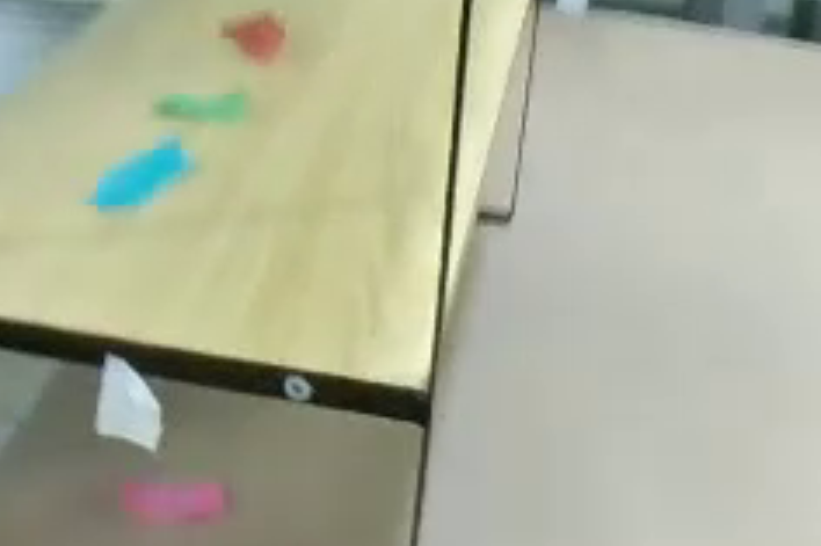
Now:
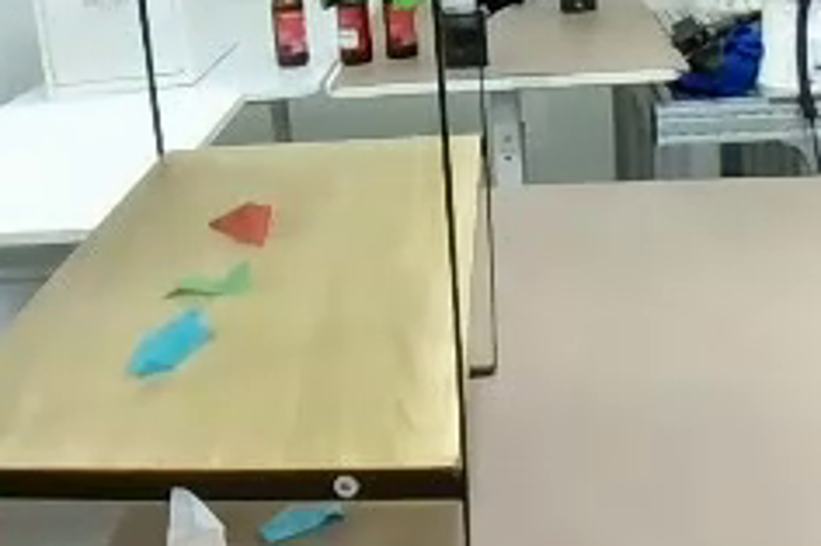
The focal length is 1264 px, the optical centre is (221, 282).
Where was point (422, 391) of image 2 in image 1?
[402, 285]
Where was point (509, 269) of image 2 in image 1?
[548, 103]
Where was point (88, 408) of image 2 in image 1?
[37, 242]
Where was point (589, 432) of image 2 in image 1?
[598, 307]
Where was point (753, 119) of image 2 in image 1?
out of view
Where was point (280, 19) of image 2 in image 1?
out of view
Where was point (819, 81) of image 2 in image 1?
out of view
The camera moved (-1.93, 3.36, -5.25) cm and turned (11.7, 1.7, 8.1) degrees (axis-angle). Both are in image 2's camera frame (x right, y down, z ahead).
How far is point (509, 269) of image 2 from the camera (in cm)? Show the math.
Match in image 1: (548, 103)
Lens distortion: too large to triangulate
Depth ~ 96.9 cm
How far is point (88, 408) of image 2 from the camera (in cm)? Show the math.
Match in image 1: (37, 242)
Lens distortion: small
With the camera's turn undone = (37, 242) rotated by (-11.7, -1.7, -8.1) degrees = (10, 532)
Disparity in y = 532 - 408 = 124 px
Pixels from centre = 532 - 282 = 250 px
Depth = (focal length * move down - pixels from centre * move ahead) / disparity = (1264 * 3.36 - 250 * (-5.25)) / 124 = (4247.04 - (-1312.5)) / 124 = 5559.54 / 124 = 44.8 cm
